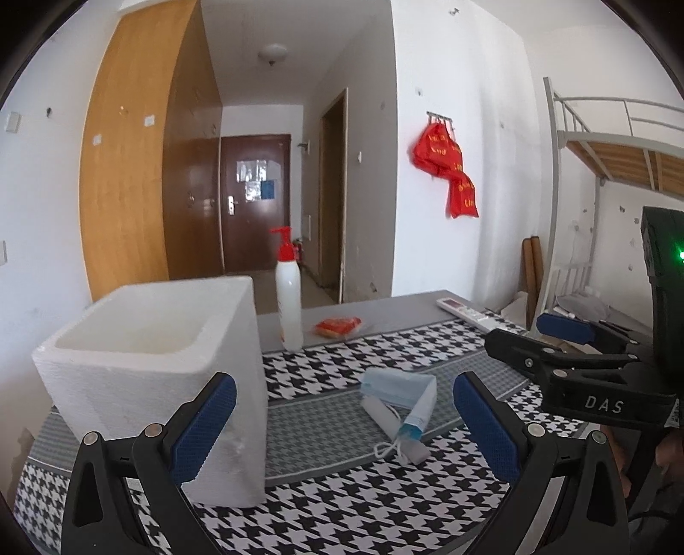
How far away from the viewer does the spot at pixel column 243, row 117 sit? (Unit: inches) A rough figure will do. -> 116 inches or so.
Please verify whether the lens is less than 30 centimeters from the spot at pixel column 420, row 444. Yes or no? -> yes
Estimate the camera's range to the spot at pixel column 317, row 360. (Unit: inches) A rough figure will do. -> Around 16 inches.
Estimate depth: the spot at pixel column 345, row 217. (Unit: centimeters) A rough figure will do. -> Roughly 214 centimeters from the viewpoint.
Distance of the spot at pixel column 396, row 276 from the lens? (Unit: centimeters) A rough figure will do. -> Roughly 154 centimeters from the viewpoint.
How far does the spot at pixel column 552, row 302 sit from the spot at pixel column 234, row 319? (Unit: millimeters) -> It's about 1746 millimeters.
